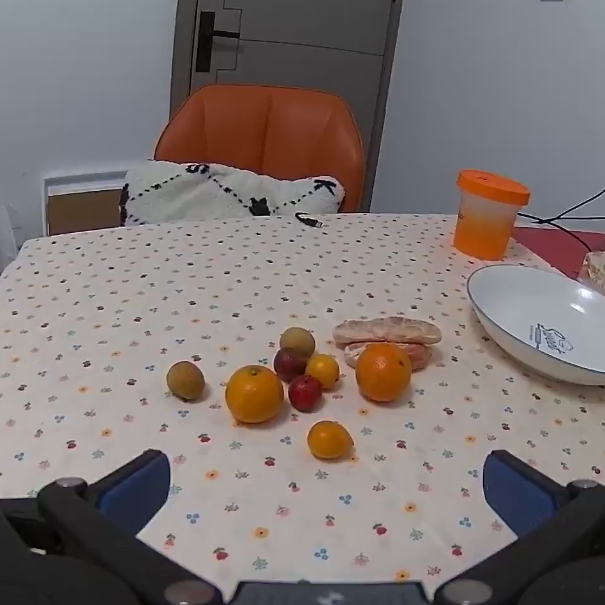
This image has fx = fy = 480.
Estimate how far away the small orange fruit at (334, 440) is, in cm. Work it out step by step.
Actual span ≈ 2.8 cm
Opposite edges: (307, 440), (352, 440)
Span in pixels = 352 - 307 = 45 px
Distance = focal length · actual span / span in pixels = 480 · 2.8 / 45 = 29.9 cm
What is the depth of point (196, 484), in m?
0.26
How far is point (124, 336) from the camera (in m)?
0.37
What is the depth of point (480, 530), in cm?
25.2
